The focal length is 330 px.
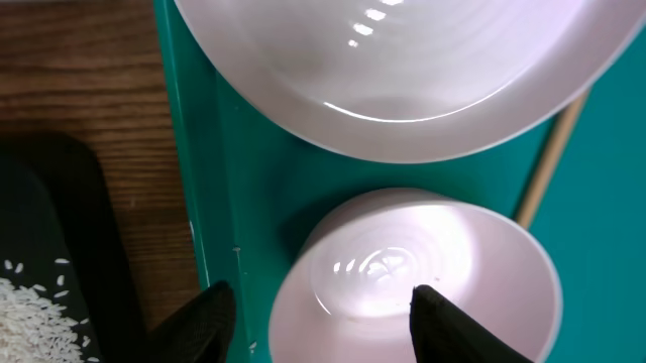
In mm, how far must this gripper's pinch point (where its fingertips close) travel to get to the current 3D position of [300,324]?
77

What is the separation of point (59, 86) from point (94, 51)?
0.02m

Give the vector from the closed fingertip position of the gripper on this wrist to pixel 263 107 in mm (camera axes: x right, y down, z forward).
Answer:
(-23, -63, 33)

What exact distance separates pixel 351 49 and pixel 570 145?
0.400ft

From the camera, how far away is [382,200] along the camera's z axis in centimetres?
15.4

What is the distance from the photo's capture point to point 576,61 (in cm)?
13.4

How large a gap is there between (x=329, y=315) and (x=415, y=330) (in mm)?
98

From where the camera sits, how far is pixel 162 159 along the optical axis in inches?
6.12

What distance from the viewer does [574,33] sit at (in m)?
0.14

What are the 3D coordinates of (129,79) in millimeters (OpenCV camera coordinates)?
(-86, -45, 143)

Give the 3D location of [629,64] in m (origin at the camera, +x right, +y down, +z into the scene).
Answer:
(0.143, -0.056, 0.153)

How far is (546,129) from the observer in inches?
6.15

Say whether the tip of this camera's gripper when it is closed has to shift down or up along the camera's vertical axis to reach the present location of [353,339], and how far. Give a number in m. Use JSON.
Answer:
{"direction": "down", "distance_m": 0.054}

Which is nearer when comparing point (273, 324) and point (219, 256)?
point (273, 324)

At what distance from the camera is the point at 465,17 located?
13.7cm

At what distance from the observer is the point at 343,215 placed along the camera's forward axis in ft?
0.51

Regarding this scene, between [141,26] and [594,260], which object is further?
[594,260]

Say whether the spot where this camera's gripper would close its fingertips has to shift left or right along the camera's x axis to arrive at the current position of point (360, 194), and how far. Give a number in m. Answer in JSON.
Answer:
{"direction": "right", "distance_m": 0.019}

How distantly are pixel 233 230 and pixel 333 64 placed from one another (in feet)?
0.31

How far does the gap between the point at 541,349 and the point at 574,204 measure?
8.2 cm

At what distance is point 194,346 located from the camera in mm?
68

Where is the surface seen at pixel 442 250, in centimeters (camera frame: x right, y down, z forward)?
(6.2, 3.6, 17.2)

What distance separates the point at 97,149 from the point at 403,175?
0.480ft

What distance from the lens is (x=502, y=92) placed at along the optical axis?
14.5 centimetres

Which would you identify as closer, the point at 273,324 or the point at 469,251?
the point at 273,324
